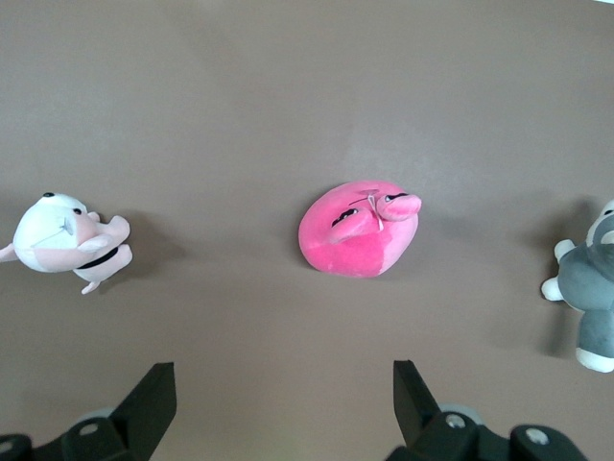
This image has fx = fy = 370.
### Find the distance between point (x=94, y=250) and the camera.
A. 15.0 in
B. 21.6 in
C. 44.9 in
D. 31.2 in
B

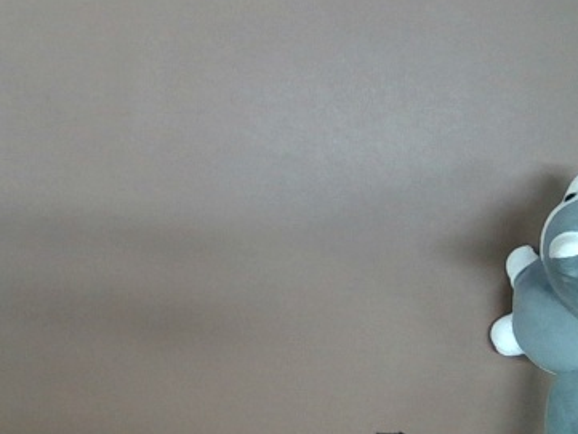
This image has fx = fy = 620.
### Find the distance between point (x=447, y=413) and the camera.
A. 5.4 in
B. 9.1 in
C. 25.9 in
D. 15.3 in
C

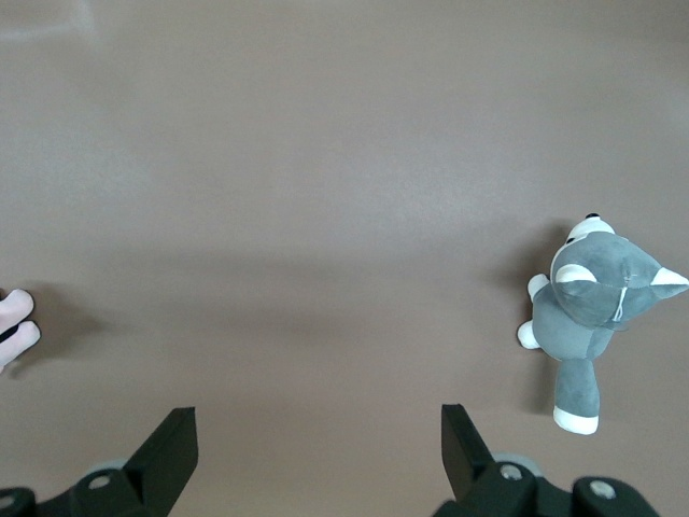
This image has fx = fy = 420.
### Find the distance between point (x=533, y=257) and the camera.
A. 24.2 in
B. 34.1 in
A

